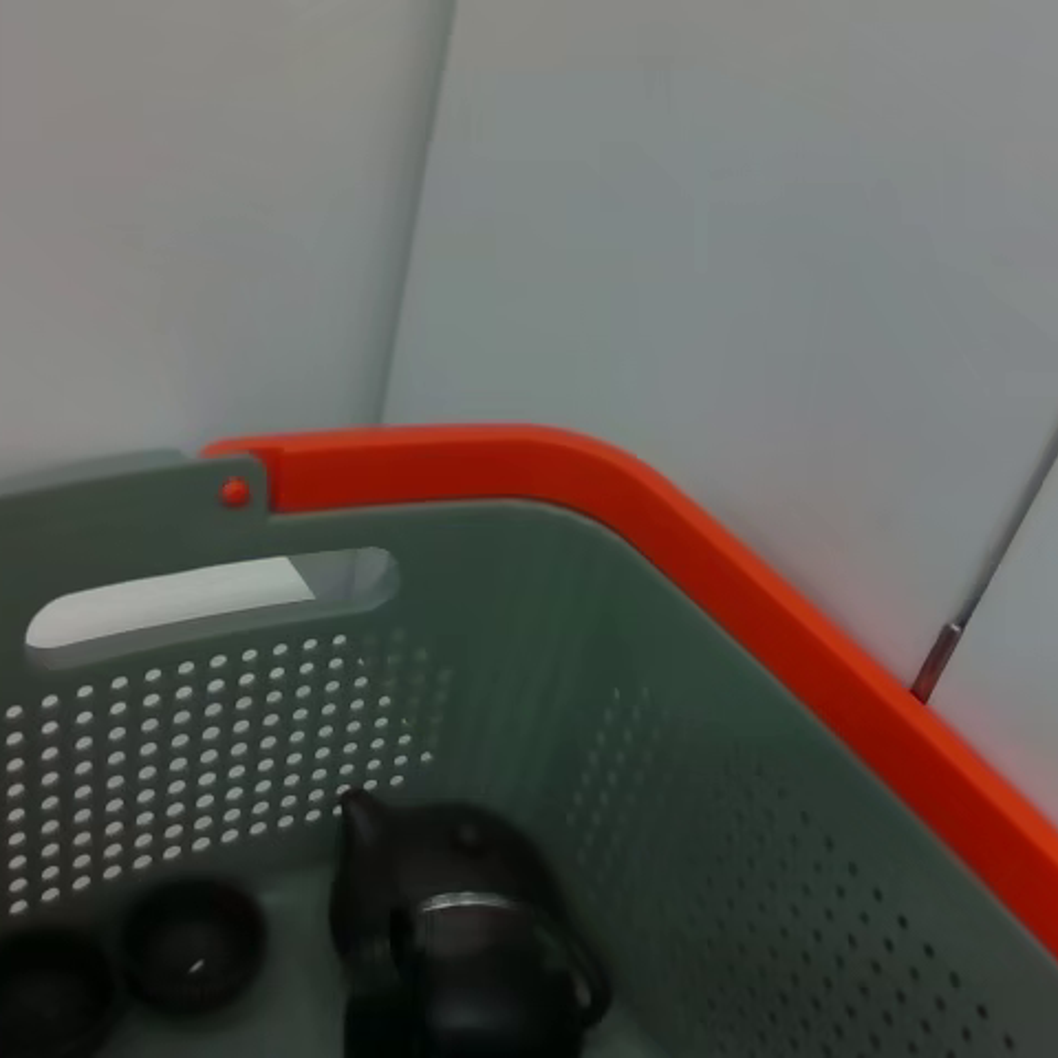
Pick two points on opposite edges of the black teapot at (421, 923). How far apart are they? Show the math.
Physical span ≈ 8.1 cm
Endpoints: (331, 923), (567, 923)
Span in the image = 567 − 331 = 236 px
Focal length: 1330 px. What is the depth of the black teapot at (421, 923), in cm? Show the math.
Depth = focal length × physical span ÷ span in the image = 1330 × 8.1 ÷ 236 = 45.6 cm
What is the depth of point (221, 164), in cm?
59.9
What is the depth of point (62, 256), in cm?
59.0
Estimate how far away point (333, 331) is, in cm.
68.4
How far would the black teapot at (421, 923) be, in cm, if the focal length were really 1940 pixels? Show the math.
Depth = focal length × physical span ÷ span in the image = 1940 × 8.1 ÷ 236 = 66.6 cm
